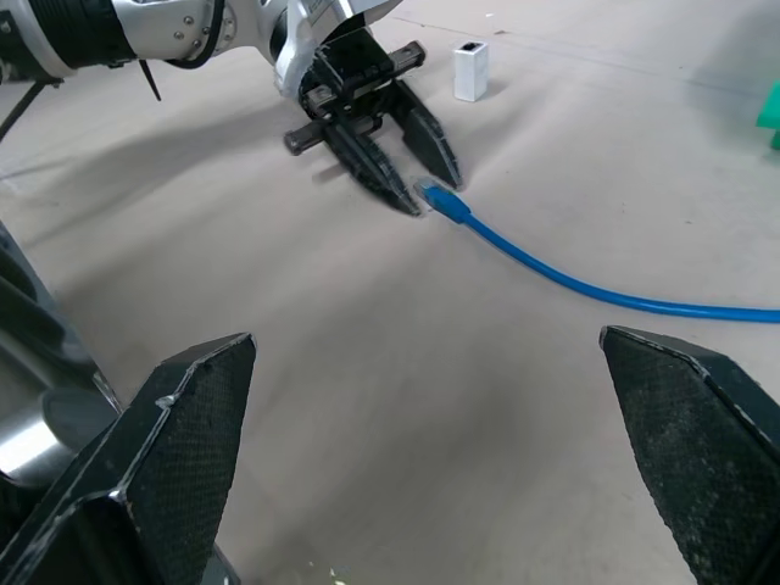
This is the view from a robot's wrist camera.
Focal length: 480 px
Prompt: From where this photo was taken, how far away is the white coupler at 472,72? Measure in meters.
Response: 0.320

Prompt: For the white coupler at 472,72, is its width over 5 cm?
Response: Nope

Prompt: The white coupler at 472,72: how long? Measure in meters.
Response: 0.042

